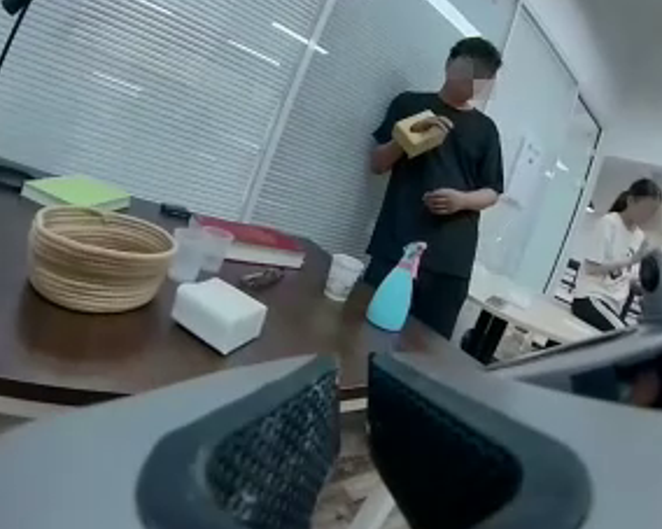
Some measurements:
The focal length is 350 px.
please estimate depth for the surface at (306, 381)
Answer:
0.10 m
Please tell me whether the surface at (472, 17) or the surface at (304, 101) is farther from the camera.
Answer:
the surface at (472, 17)
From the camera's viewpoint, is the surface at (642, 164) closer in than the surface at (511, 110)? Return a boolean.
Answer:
false
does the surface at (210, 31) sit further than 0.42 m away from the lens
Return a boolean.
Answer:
true
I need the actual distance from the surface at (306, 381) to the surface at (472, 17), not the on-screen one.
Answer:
1.95 m
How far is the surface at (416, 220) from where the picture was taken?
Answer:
1.27 m
